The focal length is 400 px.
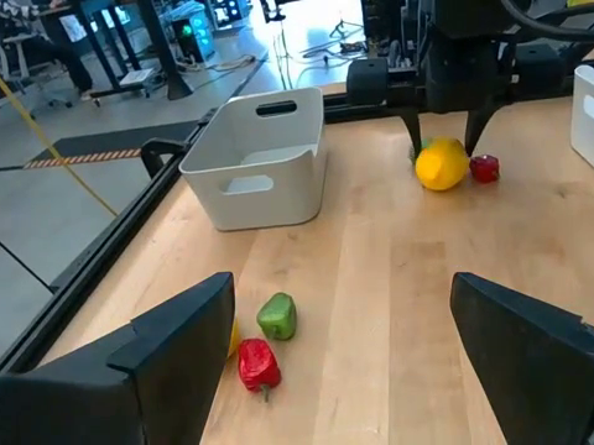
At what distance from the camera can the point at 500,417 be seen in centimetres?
8.8

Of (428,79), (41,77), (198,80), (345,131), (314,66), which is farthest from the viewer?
(41,77)

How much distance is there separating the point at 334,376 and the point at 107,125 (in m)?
4.071

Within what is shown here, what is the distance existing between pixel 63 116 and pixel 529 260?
4.927 metres

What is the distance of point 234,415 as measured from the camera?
27.4 centimetres

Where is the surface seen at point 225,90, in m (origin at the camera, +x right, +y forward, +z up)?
(-0.668, 3.823, 1.242)

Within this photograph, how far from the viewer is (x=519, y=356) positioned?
0.078 m

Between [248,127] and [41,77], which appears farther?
[41,77]

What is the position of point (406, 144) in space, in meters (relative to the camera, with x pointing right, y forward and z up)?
(0.143, 0.520, 0.102)

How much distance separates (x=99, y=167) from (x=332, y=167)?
296.9 cm

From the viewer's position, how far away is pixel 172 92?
401.5 centimetres

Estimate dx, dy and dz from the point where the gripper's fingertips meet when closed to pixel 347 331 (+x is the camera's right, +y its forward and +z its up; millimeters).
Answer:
(25, 200, -64)

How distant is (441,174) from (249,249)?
21.1 cm

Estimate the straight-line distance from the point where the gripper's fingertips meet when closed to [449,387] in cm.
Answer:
19.1

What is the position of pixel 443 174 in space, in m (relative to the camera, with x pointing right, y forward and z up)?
(0.150, 0.405, 0.049)

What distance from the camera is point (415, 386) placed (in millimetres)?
262

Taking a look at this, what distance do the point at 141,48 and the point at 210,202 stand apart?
499.6 cm

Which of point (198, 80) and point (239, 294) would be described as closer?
point (239, 294)

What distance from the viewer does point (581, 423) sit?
0.063 meters

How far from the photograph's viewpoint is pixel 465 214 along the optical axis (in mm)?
385

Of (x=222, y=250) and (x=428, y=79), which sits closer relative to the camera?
(x=428, y=79)

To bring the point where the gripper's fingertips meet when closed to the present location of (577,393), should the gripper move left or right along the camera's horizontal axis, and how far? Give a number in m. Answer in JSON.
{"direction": "right", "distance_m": 0.032}

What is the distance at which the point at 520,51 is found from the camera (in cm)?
34.2

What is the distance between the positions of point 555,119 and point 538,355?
20.65 inches

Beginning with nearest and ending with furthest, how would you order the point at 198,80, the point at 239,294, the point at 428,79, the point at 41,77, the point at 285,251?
the point at 428,79, the point at 239,294, the point at 285,251, the point at 198,80, the point at 41,77

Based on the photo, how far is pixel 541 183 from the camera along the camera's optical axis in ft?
1.301

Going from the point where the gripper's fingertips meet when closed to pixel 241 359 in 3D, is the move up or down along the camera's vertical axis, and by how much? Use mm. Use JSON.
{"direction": "down", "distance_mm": 77}
